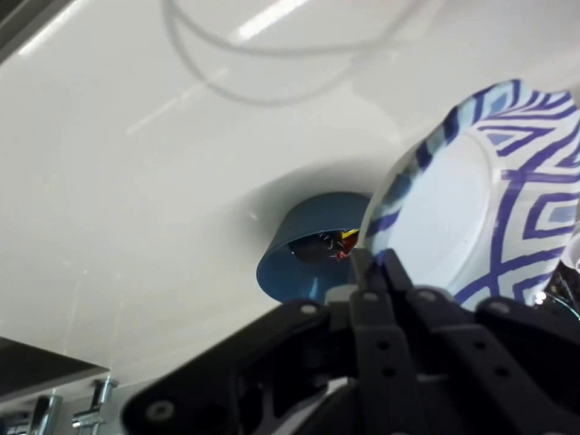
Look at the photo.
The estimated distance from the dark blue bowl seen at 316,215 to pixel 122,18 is 236 mm.
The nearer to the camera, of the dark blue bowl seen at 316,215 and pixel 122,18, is pixel 122,18.
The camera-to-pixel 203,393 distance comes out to 90 mm.
